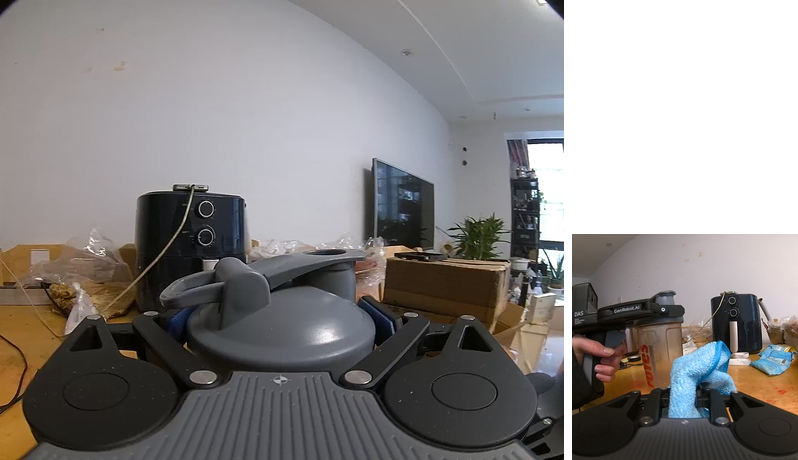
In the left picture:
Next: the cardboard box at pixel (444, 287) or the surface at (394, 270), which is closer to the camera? the cardboard box at pixel (444, 287)
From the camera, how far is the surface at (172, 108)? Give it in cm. 86 centimetres
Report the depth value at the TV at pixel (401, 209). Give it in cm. 168 centimetres
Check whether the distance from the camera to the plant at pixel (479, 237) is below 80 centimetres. no
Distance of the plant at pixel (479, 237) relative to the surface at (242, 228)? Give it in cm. 169 centimetres
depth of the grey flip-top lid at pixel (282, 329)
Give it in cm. 9 centimetres
